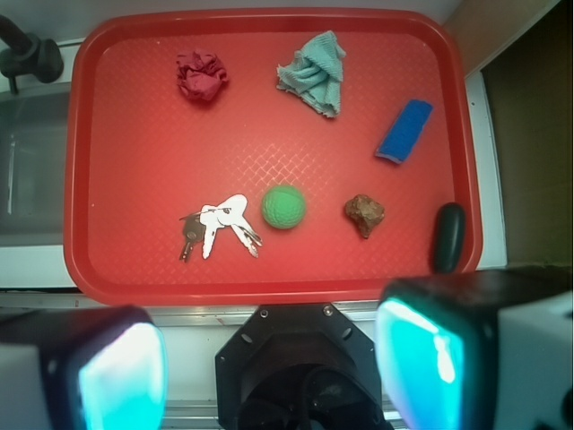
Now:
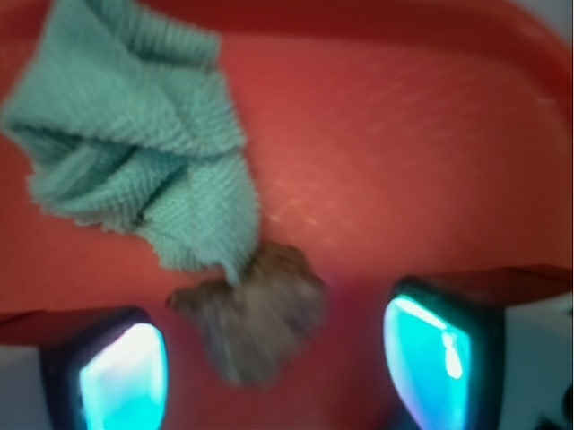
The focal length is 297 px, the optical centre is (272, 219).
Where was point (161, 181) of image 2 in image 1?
[311, 72]
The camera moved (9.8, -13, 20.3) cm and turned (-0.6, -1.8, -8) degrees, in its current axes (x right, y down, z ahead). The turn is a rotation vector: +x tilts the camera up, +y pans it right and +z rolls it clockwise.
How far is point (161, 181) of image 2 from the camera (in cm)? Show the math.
In image 1: (311, 72)
Lens distortion: small
With the camera's turn undone = (311, 72) rotated by (0.6, 1.8, 8) degrees = (341, 75)
Disparity in x = 341 - 161 = 180 px
Pixels from centre = 341 - 272 = 69 px
Depth = (focal length * move right - pixels from centre * move ahead) / disparity = (297 * 9.8 - 69 * 20.3) / 180 = (2910.6 - 1400.7) / 180 = 1509.9 / 180 = 8.4 cm
